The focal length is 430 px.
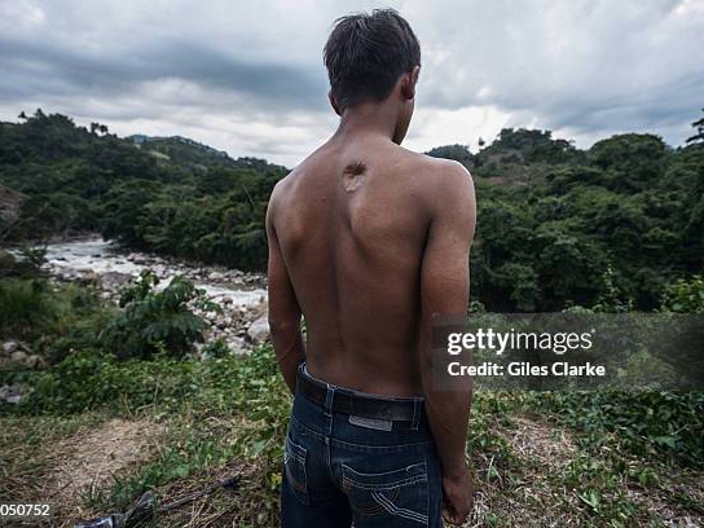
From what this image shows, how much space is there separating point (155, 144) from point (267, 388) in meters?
74.8

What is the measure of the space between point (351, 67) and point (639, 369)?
3.16 meters

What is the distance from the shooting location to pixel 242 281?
64.0 feet

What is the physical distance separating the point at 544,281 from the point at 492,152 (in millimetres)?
29196

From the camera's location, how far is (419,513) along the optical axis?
103cm

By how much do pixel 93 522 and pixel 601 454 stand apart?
2.77m

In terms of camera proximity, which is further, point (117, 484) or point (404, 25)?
point (117, 484)

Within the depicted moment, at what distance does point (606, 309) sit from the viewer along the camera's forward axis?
4.20 m

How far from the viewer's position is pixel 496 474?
2.32m

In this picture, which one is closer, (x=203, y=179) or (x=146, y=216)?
(x=146, y=216)

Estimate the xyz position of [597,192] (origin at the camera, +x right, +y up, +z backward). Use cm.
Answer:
(1203, 352, -2085)

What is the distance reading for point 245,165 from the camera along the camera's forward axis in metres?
55.7

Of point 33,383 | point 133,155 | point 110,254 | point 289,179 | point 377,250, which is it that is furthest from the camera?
point 133,155

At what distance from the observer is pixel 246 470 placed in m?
2.36

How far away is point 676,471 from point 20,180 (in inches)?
1428

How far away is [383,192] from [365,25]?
44 cm

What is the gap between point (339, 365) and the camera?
1.15 metres

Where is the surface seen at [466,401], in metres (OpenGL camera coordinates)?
(0.28, -0.33, -1.04)

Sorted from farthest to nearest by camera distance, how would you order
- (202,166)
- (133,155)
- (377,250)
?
(202,166) > (133,155) > (377,250)

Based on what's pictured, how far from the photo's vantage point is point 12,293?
8.75m

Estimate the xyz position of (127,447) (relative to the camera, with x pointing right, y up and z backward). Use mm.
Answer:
(-1532, -1252, -2980)

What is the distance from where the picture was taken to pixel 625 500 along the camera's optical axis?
7.03 ft
